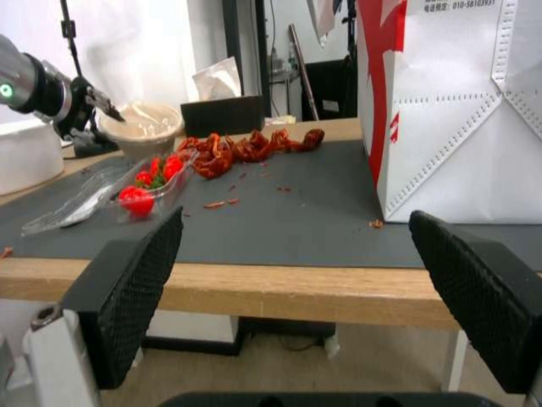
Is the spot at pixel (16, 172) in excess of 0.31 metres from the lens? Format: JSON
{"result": true}

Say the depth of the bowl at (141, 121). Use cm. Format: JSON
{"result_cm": 62.0}

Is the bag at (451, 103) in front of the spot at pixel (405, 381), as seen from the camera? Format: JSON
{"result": true}

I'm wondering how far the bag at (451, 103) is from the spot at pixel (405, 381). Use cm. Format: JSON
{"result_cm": 103.9}

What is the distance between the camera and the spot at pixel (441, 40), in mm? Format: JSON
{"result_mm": 245}

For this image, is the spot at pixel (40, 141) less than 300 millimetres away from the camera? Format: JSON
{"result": false}

